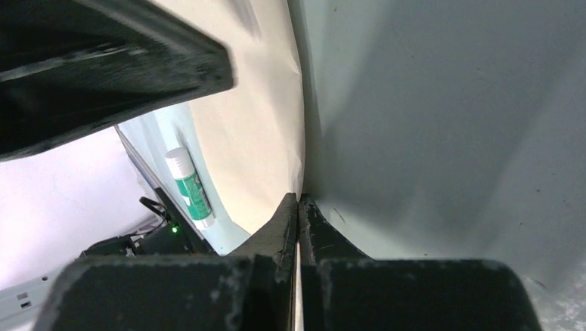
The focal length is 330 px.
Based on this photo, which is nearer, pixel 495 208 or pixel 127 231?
pixel 495 208

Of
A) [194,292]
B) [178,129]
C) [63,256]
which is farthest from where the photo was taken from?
[63,256]

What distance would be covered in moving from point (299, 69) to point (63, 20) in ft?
0.230

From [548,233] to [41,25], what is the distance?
0.457 feet

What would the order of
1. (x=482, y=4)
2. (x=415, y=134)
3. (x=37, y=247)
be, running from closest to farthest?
(x=482, y=4), (x=415, y=134), (x=37, y=247)

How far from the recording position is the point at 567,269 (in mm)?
71

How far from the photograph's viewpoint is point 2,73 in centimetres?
9.2

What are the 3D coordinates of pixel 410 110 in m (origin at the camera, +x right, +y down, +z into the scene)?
(0.031, -0.014, 0.084)

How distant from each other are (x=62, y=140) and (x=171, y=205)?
419 millimetres

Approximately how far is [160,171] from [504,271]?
1.539ft

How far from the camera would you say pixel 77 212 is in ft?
2.297

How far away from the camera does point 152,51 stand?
103 millimetres

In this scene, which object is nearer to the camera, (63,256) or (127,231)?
(63,256)

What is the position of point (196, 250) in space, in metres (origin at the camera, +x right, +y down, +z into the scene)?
(-0.135, 0.119, 0.459)

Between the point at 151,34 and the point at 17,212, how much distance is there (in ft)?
2.355

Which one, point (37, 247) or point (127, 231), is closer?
point (37, 247)

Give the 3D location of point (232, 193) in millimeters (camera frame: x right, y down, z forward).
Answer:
(-41, 19, 223)

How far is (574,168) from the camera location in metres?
0.061

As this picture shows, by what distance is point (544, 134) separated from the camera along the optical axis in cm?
6.2

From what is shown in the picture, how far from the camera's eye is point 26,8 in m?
0.088

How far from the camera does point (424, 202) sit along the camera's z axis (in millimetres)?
96

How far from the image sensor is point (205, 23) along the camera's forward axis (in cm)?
14.8

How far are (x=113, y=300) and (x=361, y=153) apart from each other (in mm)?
88
